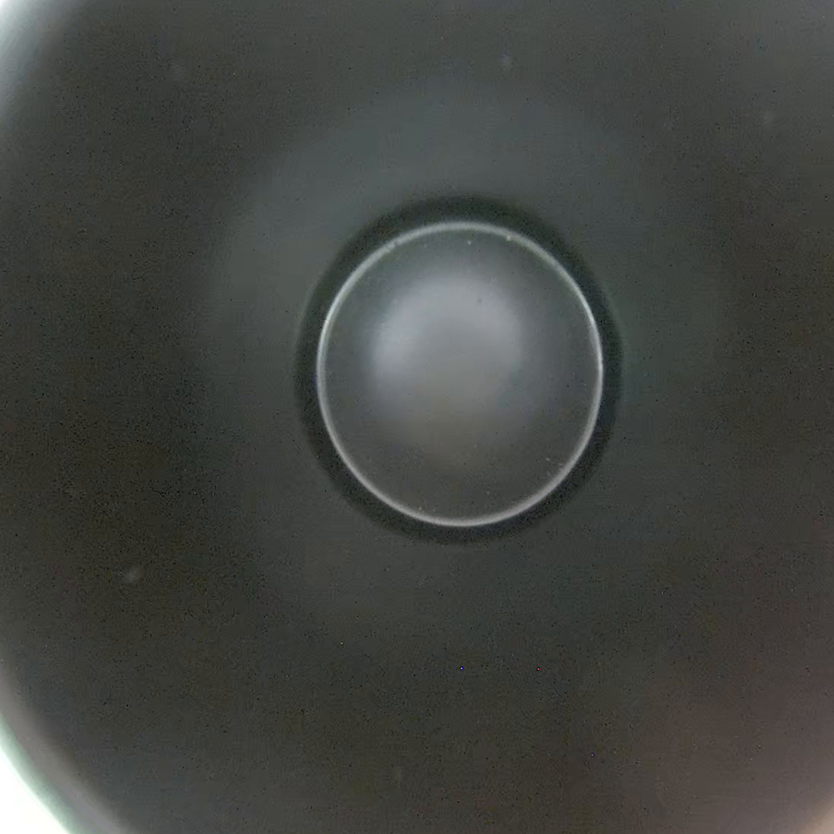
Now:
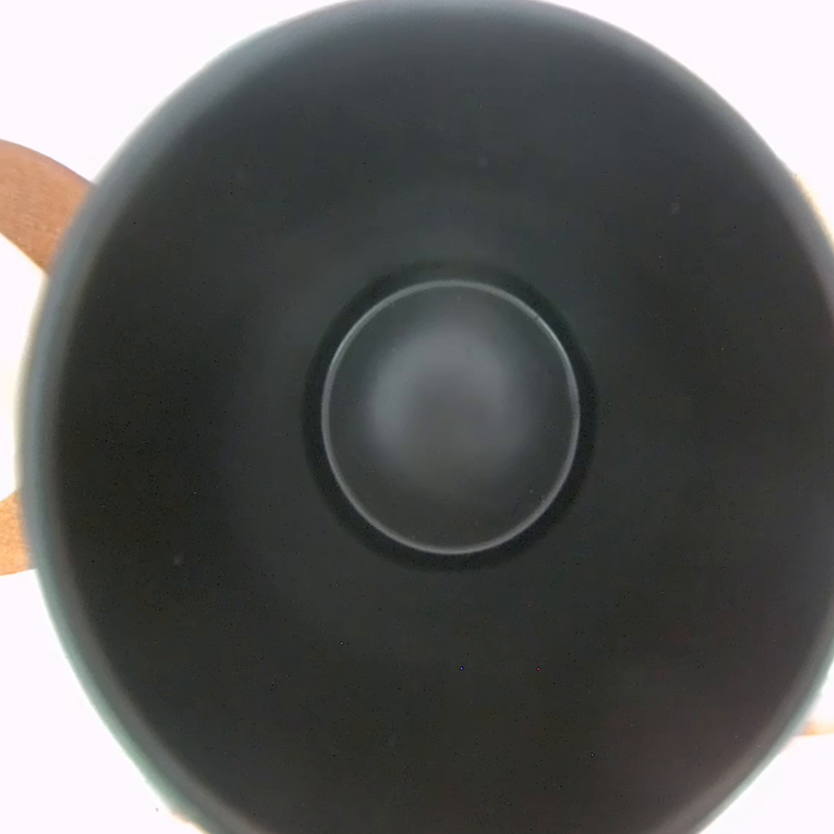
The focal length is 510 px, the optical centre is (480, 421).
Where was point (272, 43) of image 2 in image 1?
moved
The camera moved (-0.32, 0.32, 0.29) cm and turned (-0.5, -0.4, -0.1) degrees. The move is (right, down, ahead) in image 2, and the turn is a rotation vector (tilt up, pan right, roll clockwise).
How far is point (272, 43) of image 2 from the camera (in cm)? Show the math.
Match in image 1: it moved, so can't triangulate
Depth ≈ 4.4 cm
